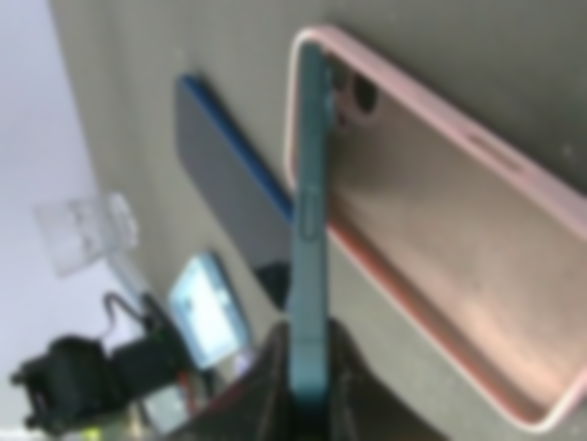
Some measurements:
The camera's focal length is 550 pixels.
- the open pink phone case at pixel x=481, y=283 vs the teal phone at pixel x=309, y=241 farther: open pink phone case
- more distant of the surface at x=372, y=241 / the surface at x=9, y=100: surface at x=9, y=100
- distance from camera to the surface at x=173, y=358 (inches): 23
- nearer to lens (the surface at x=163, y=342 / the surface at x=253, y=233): surface at x=253, y=233
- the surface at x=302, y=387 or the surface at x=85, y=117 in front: surface at x=302, y=387
